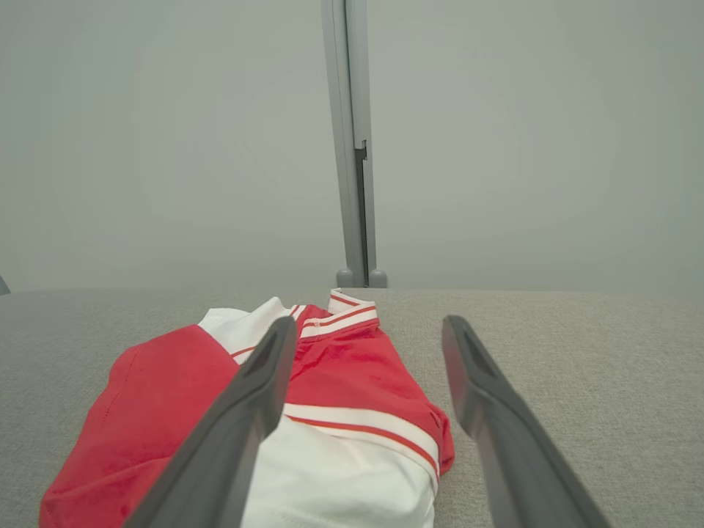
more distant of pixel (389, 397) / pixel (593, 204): pixel (593, 204)
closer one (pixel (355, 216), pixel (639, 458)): pixel (639, 458)
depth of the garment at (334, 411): 22.3 centimetres
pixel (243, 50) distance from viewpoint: 66.0 centimetres
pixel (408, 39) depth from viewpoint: 61.0 centimetres
